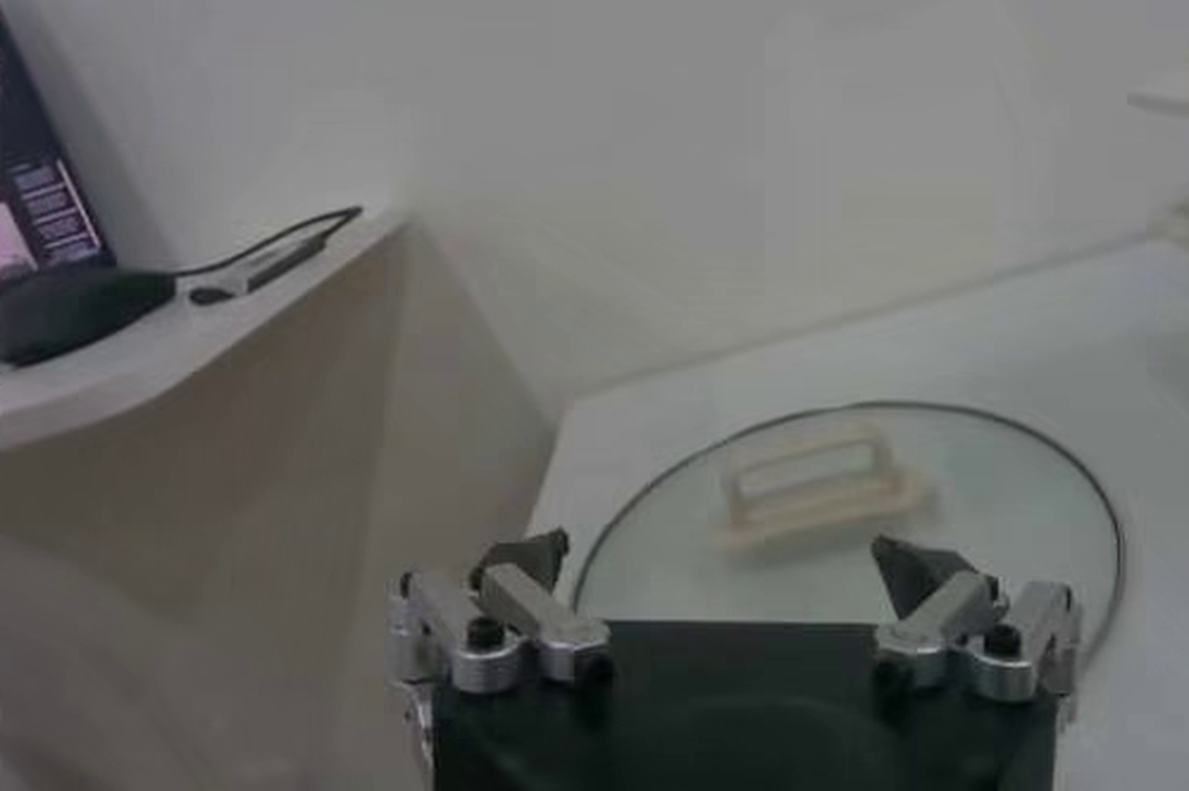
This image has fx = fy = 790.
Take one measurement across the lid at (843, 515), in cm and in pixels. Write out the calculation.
Actual span ≈ 27.5 cm
Edges: (633, 502), (1121, 533)
Span in pixels = √((1121 − 633)² + (533 − 502)²) = 489 px
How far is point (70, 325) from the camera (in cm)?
42.2
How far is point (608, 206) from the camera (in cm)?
63.6
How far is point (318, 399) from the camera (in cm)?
70.0
